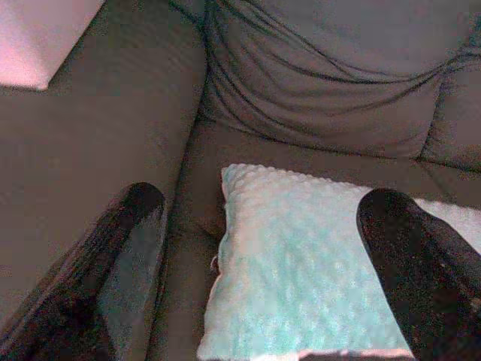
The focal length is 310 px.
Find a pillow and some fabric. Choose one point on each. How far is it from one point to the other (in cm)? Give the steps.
Pillow: at (296, 292), depth ≈ 27.3 cm
Fabric: at (334, 75), depth ≈ 54.2 cm
Gap across the image ≈ 31.0 cm
Depth gap = 54.2 - 27.3 = 26.9 cm
Total distance = sqrt(gap across the image^2 + depth gap^2) = sqrt(31.0^2 + 26.9^2) = 41.0 cm
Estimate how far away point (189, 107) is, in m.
0.47
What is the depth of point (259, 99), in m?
0.55
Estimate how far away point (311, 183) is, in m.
0.38
